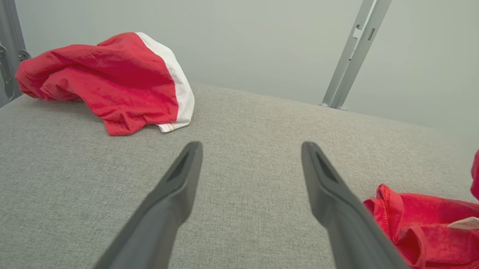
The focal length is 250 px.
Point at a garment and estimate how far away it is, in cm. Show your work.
Location: (120, 74)
Endpoints: (95, 46), (115, 134)
Span in pixels = √((115 - 95)² + (134 - 46)²) = 90 px
Actual span ≈ 11.2 cm
Depth = focal length · actual span / span in pixels = 250 · 11.2 / 90 = 31.1 cm
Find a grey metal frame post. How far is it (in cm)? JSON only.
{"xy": [359, 35], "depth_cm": 73.1}
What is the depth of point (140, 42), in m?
0.338
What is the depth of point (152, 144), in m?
0.302
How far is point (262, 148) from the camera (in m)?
0.333
